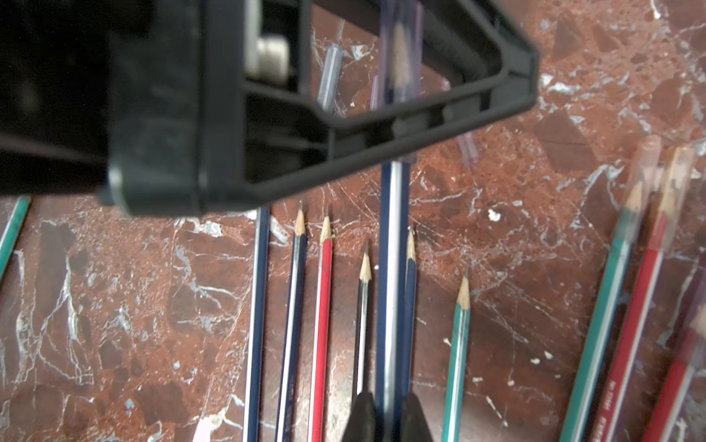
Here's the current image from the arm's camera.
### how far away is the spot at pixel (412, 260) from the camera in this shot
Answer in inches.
Close to 6.3 inches.

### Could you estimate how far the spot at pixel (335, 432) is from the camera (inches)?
About 6.4 inches from the camera.

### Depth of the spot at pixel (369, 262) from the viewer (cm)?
The depth is 17.0 centimeters.

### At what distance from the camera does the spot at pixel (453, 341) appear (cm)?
Maybe 14.8 centimeters.

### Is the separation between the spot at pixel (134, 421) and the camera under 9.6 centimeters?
nope

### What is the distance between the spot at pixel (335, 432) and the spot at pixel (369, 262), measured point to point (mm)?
I get 80 millimeters.

